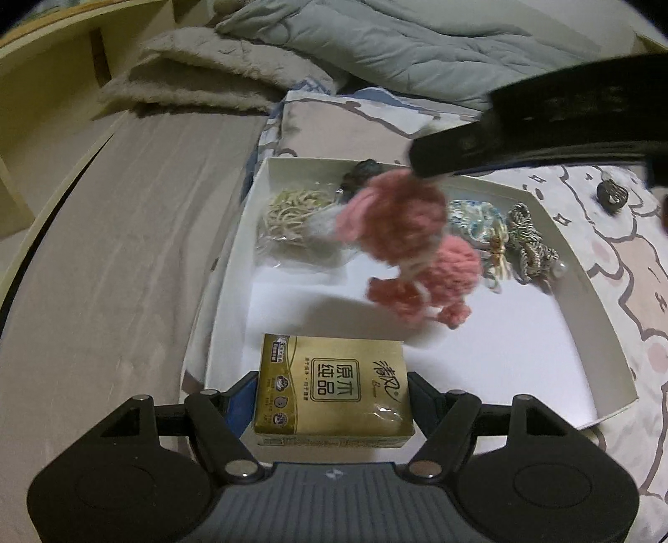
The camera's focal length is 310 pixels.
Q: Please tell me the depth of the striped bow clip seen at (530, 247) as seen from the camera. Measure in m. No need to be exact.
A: 0.27 m.
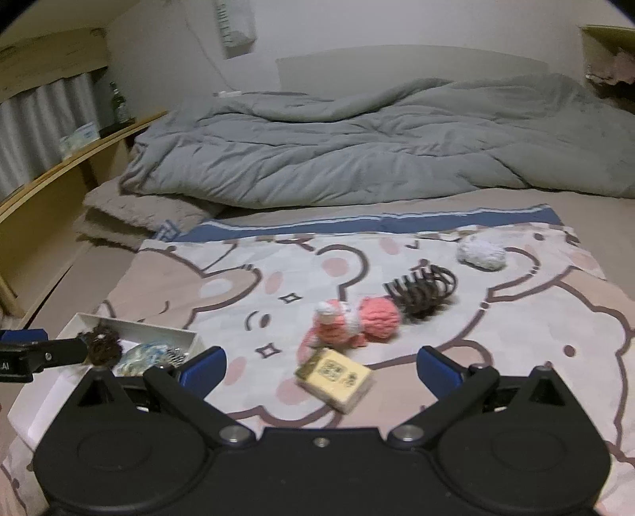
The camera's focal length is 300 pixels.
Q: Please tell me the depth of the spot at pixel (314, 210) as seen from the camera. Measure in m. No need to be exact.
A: 0.71 m.
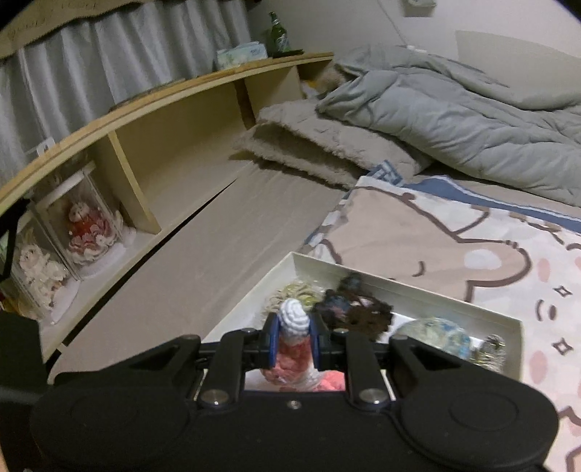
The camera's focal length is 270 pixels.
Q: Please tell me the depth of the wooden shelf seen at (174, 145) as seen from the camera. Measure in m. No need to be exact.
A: 0.76 m.
